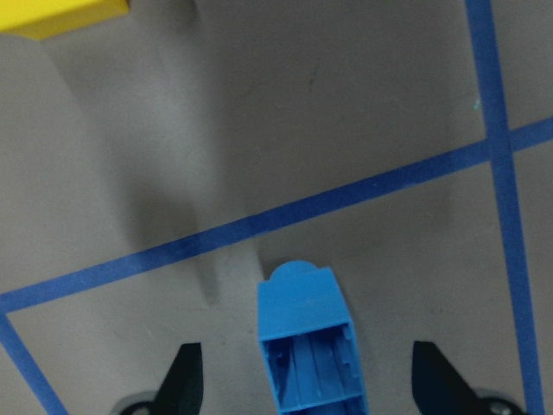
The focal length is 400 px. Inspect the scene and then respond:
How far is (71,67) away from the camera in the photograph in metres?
0.154

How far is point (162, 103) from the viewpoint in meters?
0.161

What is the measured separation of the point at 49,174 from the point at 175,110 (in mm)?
60

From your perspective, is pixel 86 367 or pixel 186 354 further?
pixel 86 367

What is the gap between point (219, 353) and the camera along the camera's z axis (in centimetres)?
20.0

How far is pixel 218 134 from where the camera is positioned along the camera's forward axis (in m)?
0.166

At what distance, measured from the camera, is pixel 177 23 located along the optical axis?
15.2 centimetres

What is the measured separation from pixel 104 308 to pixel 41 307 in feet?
0.094

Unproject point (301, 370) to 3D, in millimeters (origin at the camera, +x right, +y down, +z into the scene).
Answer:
(9, 63, 158)

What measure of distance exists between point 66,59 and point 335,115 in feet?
0.353

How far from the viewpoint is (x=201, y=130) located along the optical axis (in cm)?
16.5

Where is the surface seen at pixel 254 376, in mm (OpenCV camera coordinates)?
(-12, 86, 205)

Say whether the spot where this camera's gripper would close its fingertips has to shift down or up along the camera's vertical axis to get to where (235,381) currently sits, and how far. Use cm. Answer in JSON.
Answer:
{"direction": "down", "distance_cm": 3.1}

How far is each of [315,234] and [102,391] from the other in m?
0.135

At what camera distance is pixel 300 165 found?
0.172m

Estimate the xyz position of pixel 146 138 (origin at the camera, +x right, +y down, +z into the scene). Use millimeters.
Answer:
(-54, -29, 165)

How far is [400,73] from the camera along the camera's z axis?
0.162m

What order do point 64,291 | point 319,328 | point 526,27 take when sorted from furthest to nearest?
point 64,291 → point 526,27 → point 319,328

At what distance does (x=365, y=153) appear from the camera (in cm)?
17.1

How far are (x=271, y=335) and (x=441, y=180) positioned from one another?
0.101m

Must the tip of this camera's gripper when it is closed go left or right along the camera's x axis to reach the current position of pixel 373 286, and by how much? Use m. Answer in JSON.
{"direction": "right", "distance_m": 0.033}

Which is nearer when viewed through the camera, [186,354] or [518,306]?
[186,354]

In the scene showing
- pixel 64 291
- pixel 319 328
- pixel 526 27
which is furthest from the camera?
pixel 64 291

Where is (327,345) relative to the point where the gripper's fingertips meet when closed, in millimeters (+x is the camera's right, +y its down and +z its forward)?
(8, -2, 3)

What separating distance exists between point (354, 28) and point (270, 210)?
0.081 metres

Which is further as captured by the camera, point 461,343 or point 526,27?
point 461,343

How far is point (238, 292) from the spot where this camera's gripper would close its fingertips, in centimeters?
4.7
